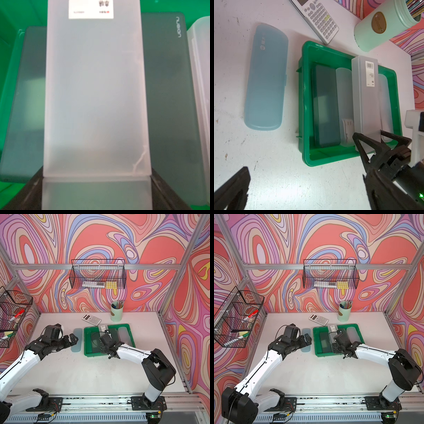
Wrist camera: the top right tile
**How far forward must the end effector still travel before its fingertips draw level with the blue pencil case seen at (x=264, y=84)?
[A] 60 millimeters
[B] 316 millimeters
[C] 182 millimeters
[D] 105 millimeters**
C

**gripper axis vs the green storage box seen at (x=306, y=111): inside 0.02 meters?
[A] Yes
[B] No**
B

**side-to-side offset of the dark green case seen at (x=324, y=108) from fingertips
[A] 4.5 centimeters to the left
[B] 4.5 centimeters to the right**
B

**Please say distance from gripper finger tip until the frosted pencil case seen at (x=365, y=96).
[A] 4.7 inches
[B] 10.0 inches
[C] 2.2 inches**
B

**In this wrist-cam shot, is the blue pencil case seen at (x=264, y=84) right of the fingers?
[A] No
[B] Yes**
A

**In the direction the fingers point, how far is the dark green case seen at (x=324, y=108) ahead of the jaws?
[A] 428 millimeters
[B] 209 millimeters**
B

